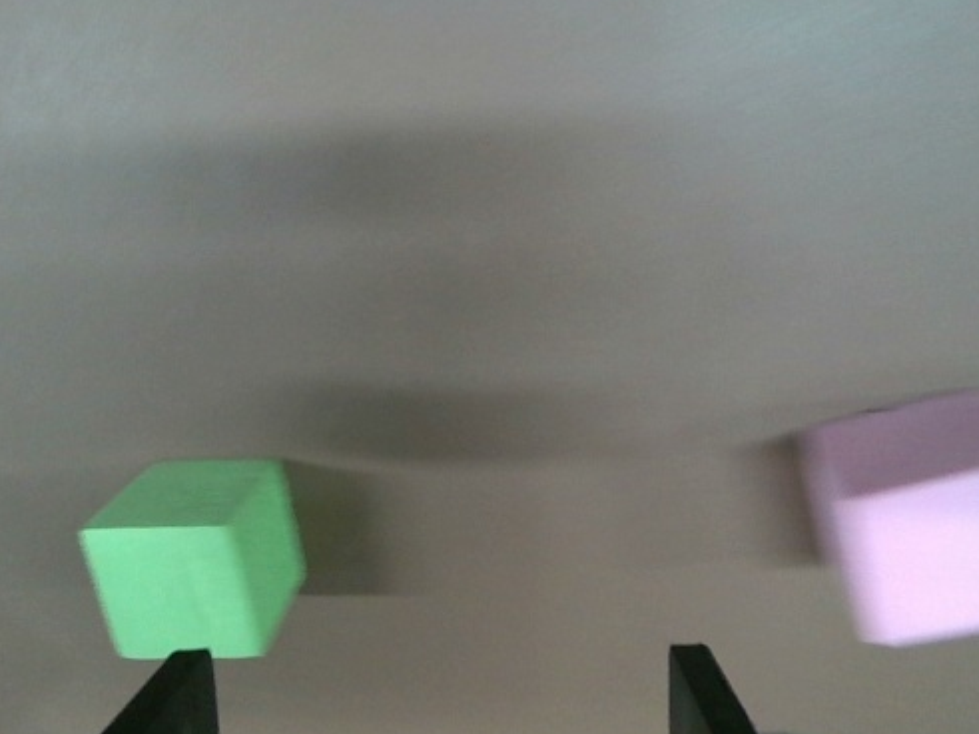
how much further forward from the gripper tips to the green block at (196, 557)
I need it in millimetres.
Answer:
121mm
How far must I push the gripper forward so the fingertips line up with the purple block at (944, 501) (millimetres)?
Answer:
82mm
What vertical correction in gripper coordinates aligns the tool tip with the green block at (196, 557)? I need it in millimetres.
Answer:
Down by 22mm
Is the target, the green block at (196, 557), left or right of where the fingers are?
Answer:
Left
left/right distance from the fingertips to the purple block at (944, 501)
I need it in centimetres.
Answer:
Right by 15.6cm
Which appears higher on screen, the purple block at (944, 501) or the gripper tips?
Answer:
The purple block at (944, 501)
